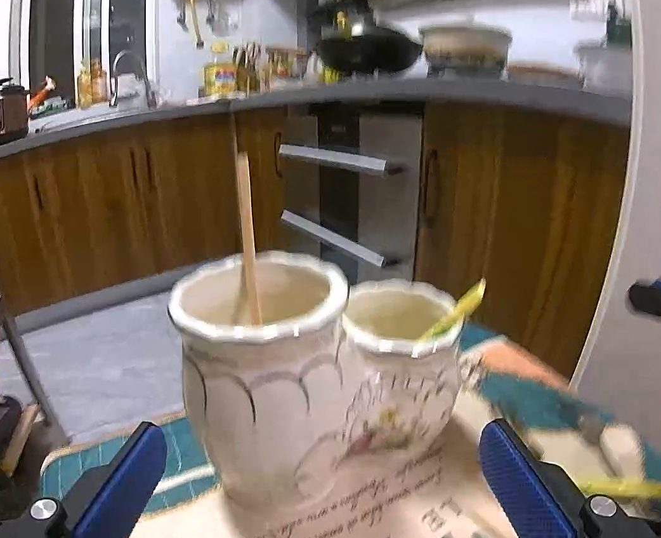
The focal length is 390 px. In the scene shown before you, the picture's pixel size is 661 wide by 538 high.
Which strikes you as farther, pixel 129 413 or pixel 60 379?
pixel 60 379

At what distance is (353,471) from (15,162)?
154.8 centimetres

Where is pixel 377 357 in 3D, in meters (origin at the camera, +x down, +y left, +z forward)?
(0.046, -0.025, 0.199)

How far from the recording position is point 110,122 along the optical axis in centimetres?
123.3

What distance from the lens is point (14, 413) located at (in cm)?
57.7

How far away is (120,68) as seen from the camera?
158.8 centimetres

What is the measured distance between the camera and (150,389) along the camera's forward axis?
1.030 metres

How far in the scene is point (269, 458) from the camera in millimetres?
161

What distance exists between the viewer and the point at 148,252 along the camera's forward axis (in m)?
1.498

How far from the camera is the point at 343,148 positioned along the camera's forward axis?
93.3 centimetres

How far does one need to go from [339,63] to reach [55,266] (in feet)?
4.231

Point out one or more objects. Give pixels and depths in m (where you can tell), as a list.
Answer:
- yellow-handled utensil (458, 312)
- single thin wooden chopstick (249, 239): 0.209 m

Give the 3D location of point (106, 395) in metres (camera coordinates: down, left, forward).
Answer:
(0.362, 0.678, 0.990)

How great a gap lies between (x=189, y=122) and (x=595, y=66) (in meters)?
1.394

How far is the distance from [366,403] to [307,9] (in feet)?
6.666

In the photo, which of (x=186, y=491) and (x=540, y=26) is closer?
(x=186, y=491)

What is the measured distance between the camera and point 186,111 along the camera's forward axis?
4.526ft

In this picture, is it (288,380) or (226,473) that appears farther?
(226,473)
